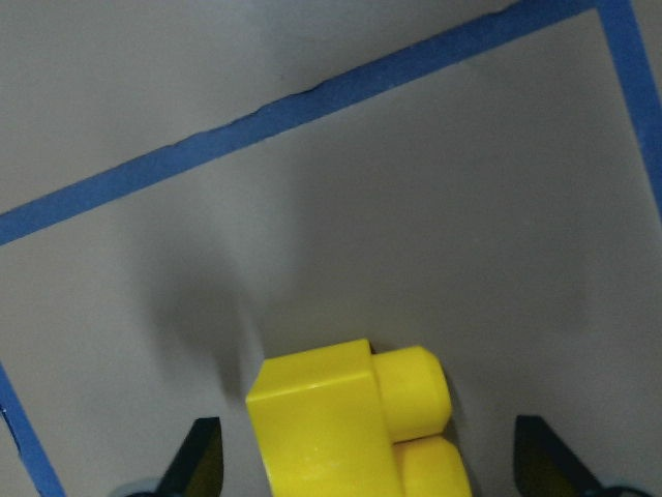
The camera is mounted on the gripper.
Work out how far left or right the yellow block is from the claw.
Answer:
0.5 inches left
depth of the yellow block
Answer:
about 5.4 inches
